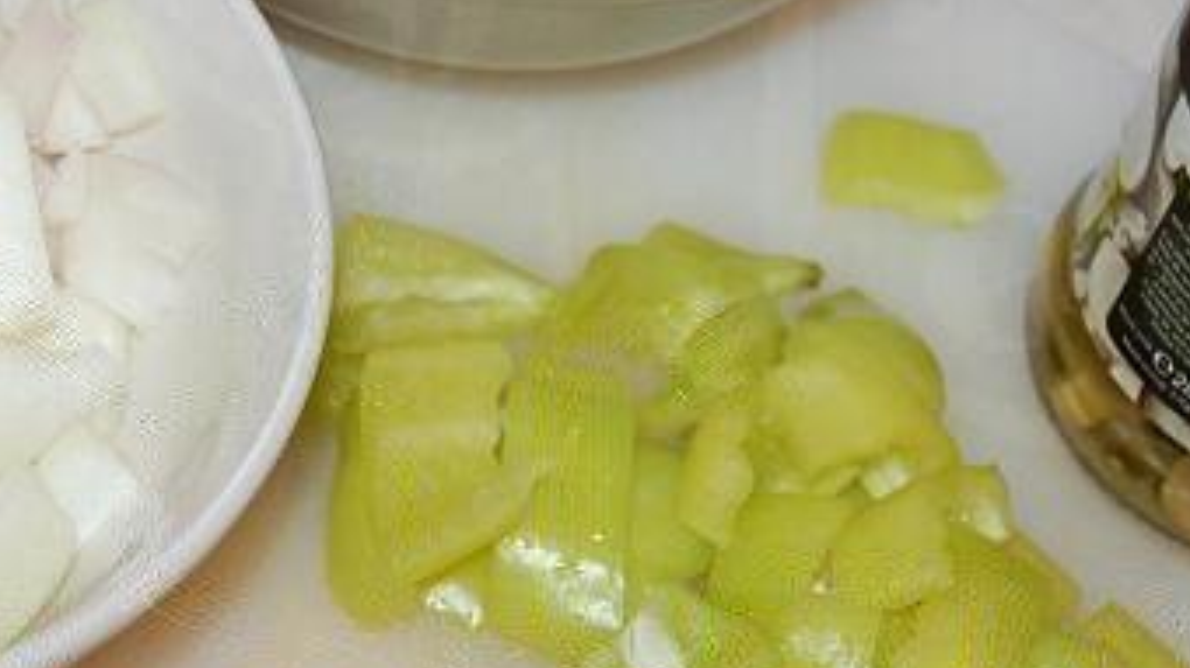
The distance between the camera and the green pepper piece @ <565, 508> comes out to seventeen inches.
